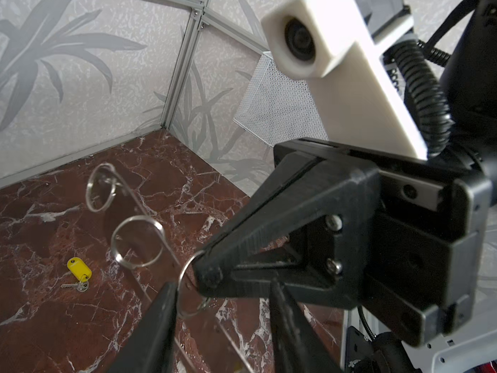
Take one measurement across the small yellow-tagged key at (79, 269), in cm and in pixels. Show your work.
True size: about 4.9 cm
Edges: (70, 258), (88, 279)
Size in pixels = sqrt((88 - 70)^2 + (279 - 258)^2) = 28 px
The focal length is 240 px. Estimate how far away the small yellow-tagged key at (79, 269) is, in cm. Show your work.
Distance = focal length * true size / size in pixels = 240 * 4.9 / 28 = 42.0 cm
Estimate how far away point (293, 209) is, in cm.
10.2
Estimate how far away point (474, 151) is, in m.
0.12
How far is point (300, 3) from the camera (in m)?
0.09
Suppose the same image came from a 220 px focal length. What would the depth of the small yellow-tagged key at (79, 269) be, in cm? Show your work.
Distance = focal length * true size / size in pixels = 220 * 4.9 / 28 = 38.5 cm
